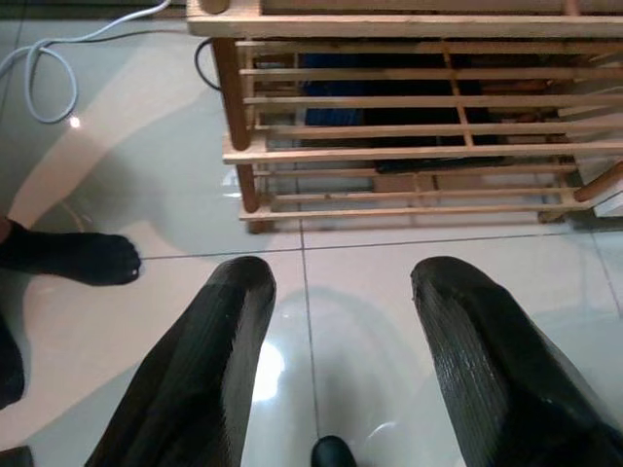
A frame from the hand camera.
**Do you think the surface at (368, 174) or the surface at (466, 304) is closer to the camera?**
The surface at (466, 304).

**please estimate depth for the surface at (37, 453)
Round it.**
61 centimetres.

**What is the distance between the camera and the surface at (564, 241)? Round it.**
79 centimetres.

